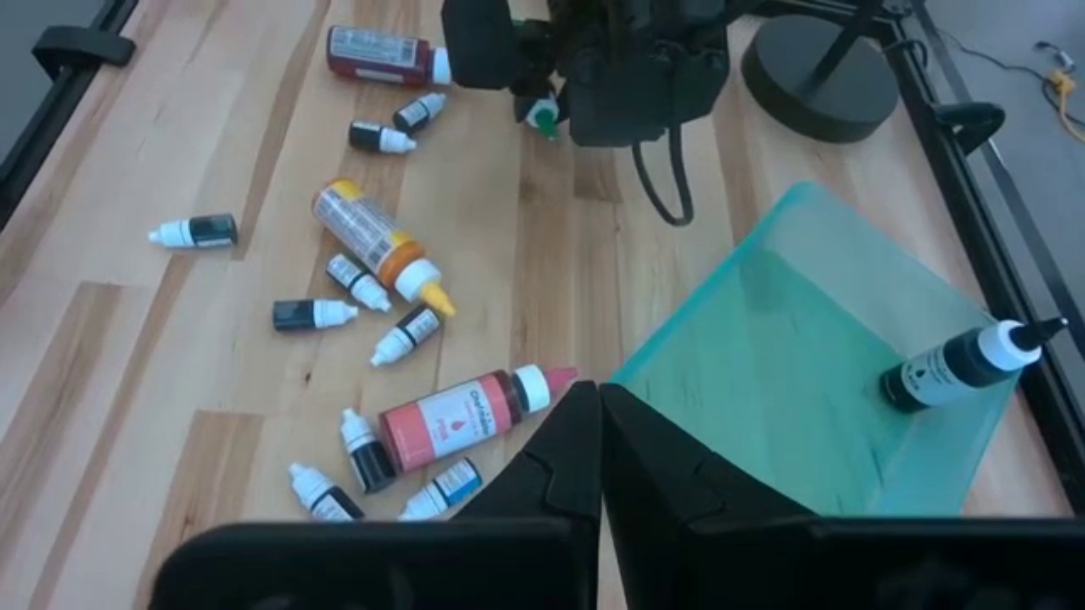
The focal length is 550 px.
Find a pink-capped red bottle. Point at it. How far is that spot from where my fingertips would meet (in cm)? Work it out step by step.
Where the fingertips would meet: at (597, 402), depth ≈ 10.9 cm
Pink-capped red bottle: at (450, 421), depth ≈ 30.3 cm
Ahead = object depth - fingertip depth = 30.3 - 10.9 = 19.4 cm
Right of the fingertips ≈ -6.2 cm
Down from the fingertips ≈ 4.3 cm
Total distance = √(ahead² + right² + down²) = √(19.4² + (-6.2)² + 4.3²) = 20.8 cm
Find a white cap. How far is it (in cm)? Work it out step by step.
Position in the image: (529, 373)
Opposite edges: (526, 367), (542, 408)
Apparent span = √((542 - 526)² + (408 - 367)²) = 44 px
Actual span ≈ 2.6 cm
Depth = focal length × actual span / apparent span = 550 × 2.6 / 44 = 32.5 cm
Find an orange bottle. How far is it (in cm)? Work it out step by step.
Position in the image: (348, 212)
Opposite edges: (325, 188), (451, 314)
Apparent span = √((451 - 325)² + (314 - 188)²) = 178 px
Actual span ≈ 11.6 cm
Depth = focal length × actual span / apparent span = 550 × 11.6 / 178 = 35.8 cm
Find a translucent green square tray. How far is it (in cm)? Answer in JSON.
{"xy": [819, 305], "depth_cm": 42.8}
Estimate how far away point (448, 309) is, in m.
0.349
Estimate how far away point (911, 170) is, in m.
0.526
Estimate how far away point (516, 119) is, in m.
0.459
